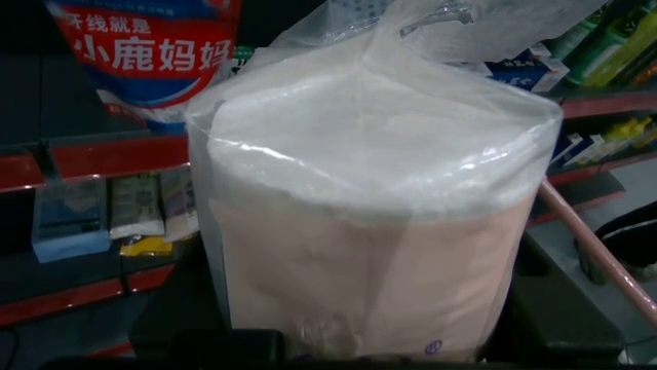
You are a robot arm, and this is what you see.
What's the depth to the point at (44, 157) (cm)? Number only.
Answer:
34.4
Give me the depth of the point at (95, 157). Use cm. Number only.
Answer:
35.9
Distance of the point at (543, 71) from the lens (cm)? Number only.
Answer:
59.3
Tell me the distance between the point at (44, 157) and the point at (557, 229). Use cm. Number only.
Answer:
178.8
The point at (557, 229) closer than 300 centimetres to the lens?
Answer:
Yep.
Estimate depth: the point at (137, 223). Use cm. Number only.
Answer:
68.0
